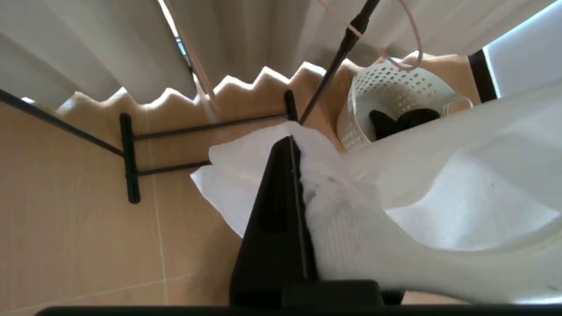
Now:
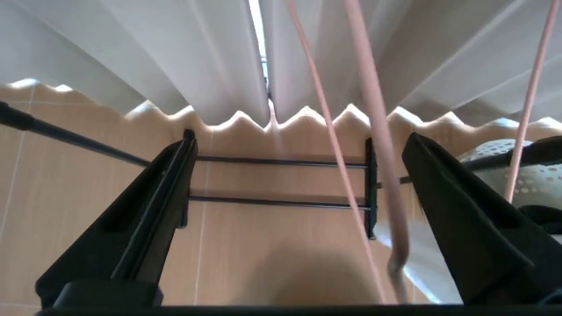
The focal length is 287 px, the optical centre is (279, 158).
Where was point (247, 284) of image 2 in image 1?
[206, 237]
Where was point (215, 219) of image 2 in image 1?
[165, 187]
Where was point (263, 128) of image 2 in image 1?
[193, 100]
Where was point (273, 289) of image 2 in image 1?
[230, 235]
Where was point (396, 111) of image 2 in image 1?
[303, 66]
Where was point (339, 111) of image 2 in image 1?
[256, 75]
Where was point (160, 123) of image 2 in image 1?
[93, 112]
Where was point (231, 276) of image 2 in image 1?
[190, 233]
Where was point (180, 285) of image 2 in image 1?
[145, 253]
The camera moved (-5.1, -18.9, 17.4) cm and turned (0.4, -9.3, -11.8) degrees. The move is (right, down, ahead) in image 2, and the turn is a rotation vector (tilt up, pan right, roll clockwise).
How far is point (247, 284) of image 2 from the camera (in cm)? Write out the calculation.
In image 1: (206, 237)
Lens distortion: small
Without the rotation = (206, 237) rotated by (-0.4, 9.3, 11.8) degrees = (239, 225)
Parallax in y = 225 - 284 = -59 px
Pixels from centre = 225 - 158 = 67 px
Depth = (focal length * move down - pixels from centre * move ahead) / parallax = (287 * (-18.9) - 67 * 17.4) / (-59) = (-5424.3 - 1165.8) / (-59) = -6590.1 / (-59) = 111.7 cm
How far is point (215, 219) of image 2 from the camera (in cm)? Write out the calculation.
In image 1: (165, 187)
Lens distortion: small
Without the rotation = (165, 187) rotated by (-0.4, 9.3, 11.8) degrees = (212, 169)
Parallax in y = 169 - 219 = -50 px
Pixels from centre = 169 - 158 = 11 px
Depth = (focal length * move down - pixels from centre * move ahead) / parallax = (287 * (-18.9) - 11 * 17.4) / (-50) = (-5424.3 - 191.4) / (-50) = -5615.7 / (-50) = 112.3 cm
